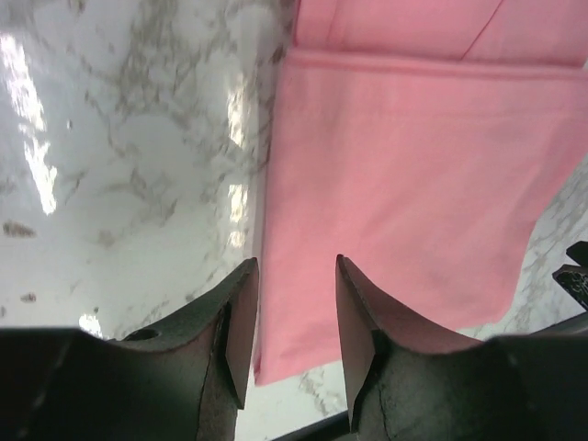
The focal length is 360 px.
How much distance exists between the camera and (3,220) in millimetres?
138

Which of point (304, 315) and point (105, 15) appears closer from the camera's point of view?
point (105, 15)

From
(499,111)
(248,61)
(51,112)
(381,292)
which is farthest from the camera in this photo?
(499,111)

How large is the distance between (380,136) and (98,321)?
16.6 centimetres

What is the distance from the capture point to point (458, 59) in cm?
18.1

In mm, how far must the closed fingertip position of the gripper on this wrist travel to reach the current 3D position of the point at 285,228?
39

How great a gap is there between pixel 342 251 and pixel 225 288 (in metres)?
0.11

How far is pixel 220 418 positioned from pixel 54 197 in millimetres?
115

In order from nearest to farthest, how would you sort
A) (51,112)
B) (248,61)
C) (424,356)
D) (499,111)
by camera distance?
1. (424,356)
2. (51,112)
3. (248,61)
4. (499,111)

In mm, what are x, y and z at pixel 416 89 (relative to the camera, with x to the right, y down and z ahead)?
(57, -64, 174)

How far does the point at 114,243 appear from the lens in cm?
16.1

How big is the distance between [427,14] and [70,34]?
5.83 inches

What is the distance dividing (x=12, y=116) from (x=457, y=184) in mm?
214

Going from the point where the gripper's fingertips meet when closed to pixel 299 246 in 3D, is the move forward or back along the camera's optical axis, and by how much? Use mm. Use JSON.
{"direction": "forward", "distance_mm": 44}

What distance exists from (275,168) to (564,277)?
0.691 feet

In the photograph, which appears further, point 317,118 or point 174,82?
point 317,118

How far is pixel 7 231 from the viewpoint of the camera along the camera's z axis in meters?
0.14

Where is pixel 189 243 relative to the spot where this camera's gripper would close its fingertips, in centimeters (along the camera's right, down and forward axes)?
(-5.2, -0.8, 2.8)

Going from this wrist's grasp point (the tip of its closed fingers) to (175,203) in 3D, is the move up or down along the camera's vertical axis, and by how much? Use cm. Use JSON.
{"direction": "up", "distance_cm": 2.7}

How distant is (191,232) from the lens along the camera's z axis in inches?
6.90

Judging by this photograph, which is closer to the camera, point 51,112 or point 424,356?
point 424,356

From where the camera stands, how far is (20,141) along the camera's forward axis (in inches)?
5.07

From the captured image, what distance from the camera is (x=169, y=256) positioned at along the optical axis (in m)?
0.18

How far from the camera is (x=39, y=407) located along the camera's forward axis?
0.097 feet

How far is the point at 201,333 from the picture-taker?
0.07 meters

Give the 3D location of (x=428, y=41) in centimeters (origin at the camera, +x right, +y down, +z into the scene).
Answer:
(6.2, -8.6, 17.1)

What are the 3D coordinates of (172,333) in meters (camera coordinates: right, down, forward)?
(-0.026, 0.023, 0.073)
